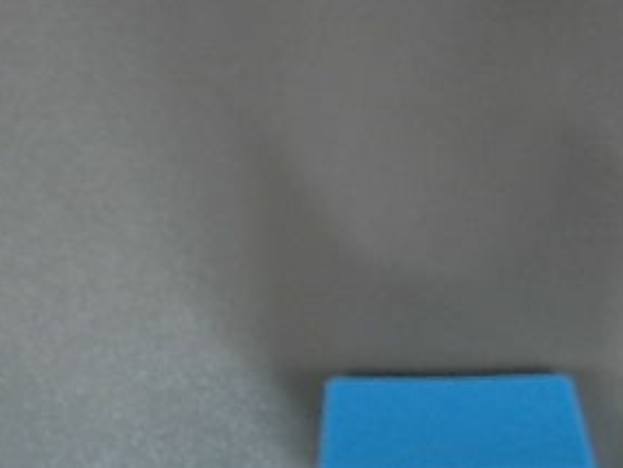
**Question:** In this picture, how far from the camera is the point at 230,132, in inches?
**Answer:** 4.8 in

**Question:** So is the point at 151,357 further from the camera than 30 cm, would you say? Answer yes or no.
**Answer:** No

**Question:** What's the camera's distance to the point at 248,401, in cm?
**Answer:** 14.3 cm

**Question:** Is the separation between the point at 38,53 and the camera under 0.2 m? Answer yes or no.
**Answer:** Yes

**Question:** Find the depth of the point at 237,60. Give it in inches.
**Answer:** 4.7 in

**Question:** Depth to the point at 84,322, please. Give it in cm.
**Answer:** 13.7 cm

